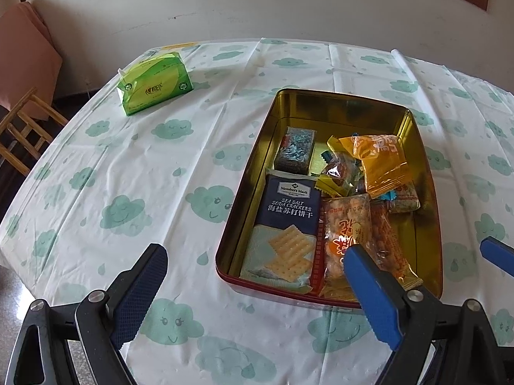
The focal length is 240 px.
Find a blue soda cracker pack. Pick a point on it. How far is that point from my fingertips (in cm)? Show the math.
Where the fingertips would meet: pixel (255, 243), depth ≈ 13.1 cm
Blue soda cracker pack: pixel (288, 224), depth ≈ 19.3 cm
Forward = object depth − fingertip depth = 19.3 − 13.1 = 6.2 cm
Right of the fingertips ≈ 2.7 cm
Down from the fingertips ≈ 0.0 cm
Total distance = √(forward² + right² + down²) = √(6.2² + 2.7² + 0.0²) = 6.8 cm
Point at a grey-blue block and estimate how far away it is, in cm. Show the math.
Location: (293, 150)
Edge pixels: (279, 147), (312, 153)
Size in the image = √((312 − 279)² + (153 − 147)²) = 34 px
Physical size ≈ 3.5 cm
Depth = focal length × physical size / size in the image = 240 × 3.5 / 34 = 24.7 cm
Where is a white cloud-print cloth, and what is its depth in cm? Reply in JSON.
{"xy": [122, 189], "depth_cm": 27.7}
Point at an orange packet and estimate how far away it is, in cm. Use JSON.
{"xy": [381, 162], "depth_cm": 19.2}
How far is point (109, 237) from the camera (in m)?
0.23
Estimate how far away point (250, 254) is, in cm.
17.6
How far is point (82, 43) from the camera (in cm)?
127.8
